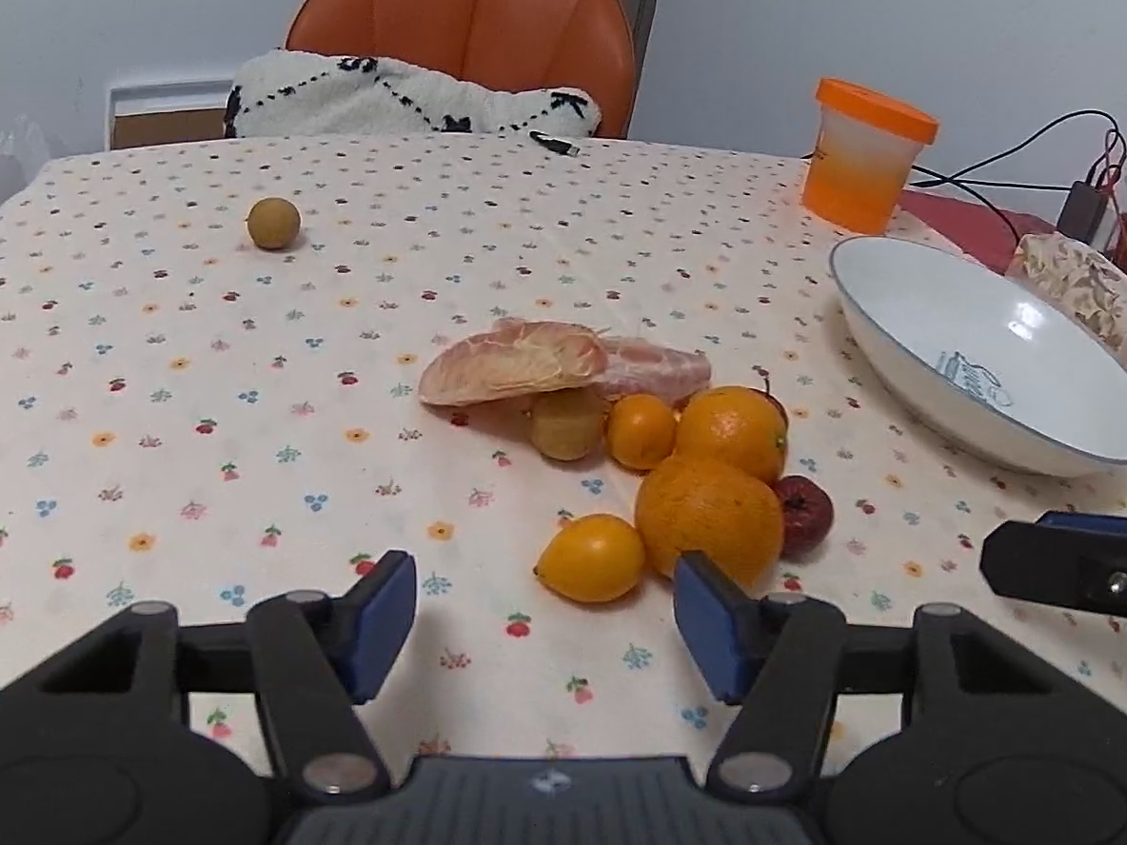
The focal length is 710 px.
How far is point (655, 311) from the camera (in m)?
0.34
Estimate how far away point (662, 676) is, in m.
0.18
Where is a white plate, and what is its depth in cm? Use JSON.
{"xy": [992, 365], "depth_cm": 35.4}
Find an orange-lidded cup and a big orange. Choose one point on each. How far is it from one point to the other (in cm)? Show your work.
Orange-lidded cup: pixel (870, 142), depth ~ 47.0 cm
Big orange: pixel (733, 425), depth ~ 21.4 cm
Difference in the image plane ~ 27.3 cm
Depth difference = 47.0 - 21.4 = 25.6 cm
Distance = sqrt(difference in the image plane**2 + depth difference**2) = sqrt(27.3**2 + 25.6**2) = 37.4 cm
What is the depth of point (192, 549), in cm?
18.0
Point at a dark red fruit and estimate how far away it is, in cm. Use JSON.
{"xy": [806, 507], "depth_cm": 21.0}
